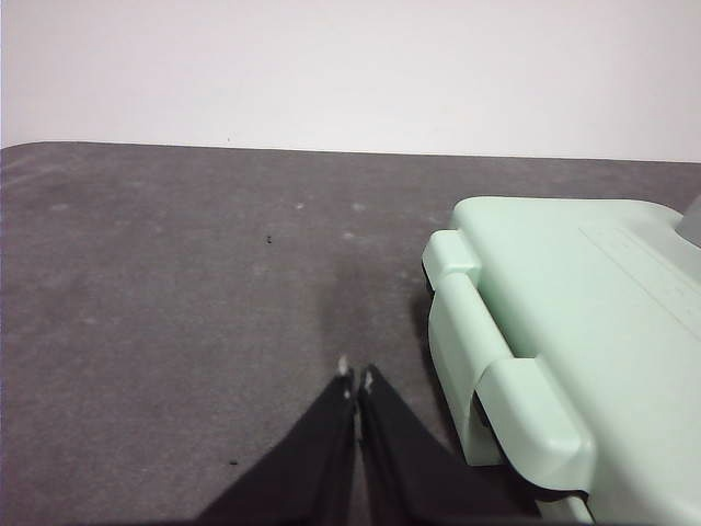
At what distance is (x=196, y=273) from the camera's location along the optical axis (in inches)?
15.86

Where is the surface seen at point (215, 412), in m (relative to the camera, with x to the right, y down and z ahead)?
(-0.080, 0.083, 0.279)

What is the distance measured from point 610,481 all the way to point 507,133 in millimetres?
632

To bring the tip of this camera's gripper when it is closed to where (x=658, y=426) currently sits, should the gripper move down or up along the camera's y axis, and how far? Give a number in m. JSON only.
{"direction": "down", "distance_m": 0.027}

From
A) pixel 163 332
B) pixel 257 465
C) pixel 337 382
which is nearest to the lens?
pixel 257 465

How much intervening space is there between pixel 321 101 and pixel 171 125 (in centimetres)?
20.3

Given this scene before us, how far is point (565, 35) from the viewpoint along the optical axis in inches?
26.00

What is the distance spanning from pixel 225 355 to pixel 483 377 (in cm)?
17.5

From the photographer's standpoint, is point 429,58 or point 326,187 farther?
point 429,58

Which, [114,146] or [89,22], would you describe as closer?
[89,22]

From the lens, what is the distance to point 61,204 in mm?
497

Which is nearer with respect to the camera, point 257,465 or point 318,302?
point 257,465

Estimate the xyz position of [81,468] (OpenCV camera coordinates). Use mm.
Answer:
(-135, 100, 243)

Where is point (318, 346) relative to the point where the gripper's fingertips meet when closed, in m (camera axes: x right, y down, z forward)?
(-0.028, 0.026, 0.211)

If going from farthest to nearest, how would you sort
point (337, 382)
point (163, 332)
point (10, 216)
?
1. point (10, 216)
2. point (163, 332)
3. point (337, 382)

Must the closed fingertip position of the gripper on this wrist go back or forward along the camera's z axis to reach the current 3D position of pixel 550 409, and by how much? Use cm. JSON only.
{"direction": "forward", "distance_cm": 6.4}

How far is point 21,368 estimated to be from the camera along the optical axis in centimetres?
29.8

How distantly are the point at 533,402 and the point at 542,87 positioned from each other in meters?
0.616

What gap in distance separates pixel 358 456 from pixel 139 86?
572mm

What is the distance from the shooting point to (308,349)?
0.332 meters

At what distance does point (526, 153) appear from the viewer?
74.6 centimetres

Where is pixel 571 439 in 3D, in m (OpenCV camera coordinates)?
(0.074, 0.062, 0.175)

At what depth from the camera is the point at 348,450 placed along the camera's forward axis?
104 millimetres

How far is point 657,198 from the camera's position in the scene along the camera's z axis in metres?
0.624

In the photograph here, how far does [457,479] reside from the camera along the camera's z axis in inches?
2.92

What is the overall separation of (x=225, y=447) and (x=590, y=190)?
559 millimetres

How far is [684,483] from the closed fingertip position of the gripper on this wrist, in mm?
111
